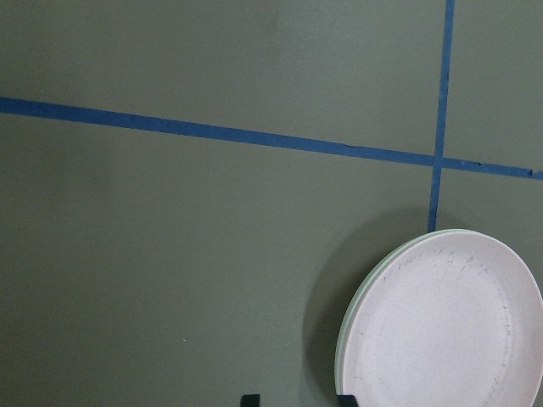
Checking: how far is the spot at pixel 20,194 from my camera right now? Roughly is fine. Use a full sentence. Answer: Along the camera's viewing axis, the spot at pixel 20,194 is 10 inches out.
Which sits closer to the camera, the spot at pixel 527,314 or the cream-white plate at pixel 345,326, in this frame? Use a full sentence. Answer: Of the spot at pixel 527,314 and the cream-white plate at pixel 345,326, nearest the camera position is the cream-white plate at pixel 345,326.
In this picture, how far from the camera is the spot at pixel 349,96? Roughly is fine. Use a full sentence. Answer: The image puts the spot at pixel 349,96 at a depth of 13 inches.
